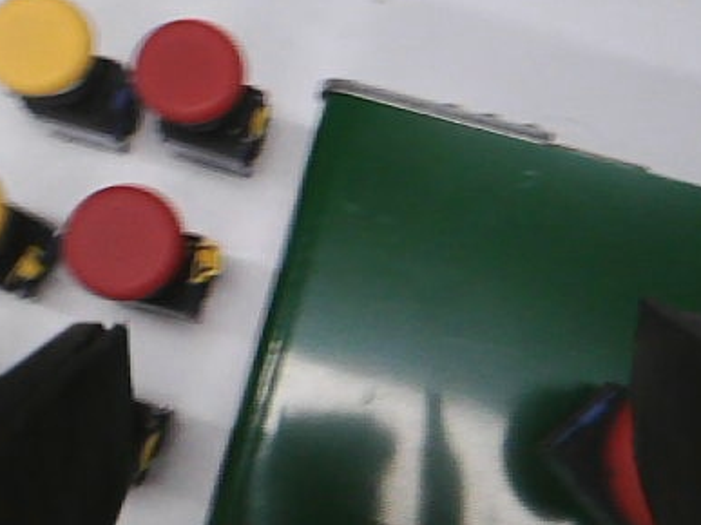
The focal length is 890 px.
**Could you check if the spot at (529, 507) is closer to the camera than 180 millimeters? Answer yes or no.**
no

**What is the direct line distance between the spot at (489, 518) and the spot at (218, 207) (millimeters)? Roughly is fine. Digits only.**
161

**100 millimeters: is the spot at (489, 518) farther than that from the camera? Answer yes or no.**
yes

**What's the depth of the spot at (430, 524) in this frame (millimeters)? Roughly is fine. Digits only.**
273

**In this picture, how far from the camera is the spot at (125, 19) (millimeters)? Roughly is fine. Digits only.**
375

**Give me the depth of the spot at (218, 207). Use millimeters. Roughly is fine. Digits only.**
359

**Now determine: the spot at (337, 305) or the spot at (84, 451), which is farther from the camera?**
spot at (337, 305)

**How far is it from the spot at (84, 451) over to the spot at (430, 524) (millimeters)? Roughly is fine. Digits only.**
188

